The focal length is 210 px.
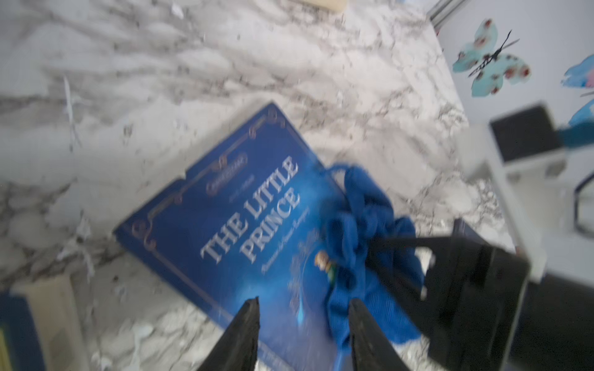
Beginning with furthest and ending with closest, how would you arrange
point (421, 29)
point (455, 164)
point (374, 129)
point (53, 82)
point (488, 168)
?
point (421, 29) → point (455, 164) → point (374, 129) → point (53, 82) → point (488, 168)

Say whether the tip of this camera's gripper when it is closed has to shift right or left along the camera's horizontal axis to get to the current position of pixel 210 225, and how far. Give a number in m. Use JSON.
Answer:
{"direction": "left", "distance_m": 0.060}

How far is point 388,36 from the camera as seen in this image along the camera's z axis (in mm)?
378

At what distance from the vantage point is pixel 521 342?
96 mm

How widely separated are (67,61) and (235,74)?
11.8cm

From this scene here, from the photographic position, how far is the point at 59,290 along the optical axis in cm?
11.5

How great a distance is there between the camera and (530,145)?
0.350 feet

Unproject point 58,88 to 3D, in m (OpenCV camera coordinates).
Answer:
(-0.160, -0.062, 0.138)

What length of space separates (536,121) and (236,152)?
182 millimetres

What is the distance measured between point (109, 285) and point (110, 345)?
3.1 cm

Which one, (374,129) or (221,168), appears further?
(374,129)

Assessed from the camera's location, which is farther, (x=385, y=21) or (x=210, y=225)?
(x=385, y=21)

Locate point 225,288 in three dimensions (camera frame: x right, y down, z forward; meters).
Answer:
(-0.048, 0.062, 0.137)

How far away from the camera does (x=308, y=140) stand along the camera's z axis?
230 mm

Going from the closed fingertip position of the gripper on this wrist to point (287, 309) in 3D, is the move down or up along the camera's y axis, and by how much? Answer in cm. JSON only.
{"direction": "down", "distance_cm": 3.5}

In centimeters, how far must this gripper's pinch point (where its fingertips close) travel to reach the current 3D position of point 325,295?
8.9

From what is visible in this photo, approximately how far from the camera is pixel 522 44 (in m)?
0.395

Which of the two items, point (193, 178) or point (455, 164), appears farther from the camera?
point (455, 164)

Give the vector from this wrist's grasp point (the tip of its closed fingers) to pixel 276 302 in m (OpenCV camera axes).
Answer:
(-0.016, 0.028, 0.058)

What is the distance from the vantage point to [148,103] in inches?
6.37

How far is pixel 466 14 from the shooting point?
454 mm

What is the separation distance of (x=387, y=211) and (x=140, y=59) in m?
0.232

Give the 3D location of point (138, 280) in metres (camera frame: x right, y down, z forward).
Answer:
(-0.102, 0.055, 0.133)

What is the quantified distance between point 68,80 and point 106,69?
2.3 cm

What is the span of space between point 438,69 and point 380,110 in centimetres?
27.0

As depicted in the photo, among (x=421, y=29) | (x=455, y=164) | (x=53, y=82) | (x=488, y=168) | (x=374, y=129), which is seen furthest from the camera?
(x=421, y=29)

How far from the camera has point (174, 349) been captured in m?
0.132
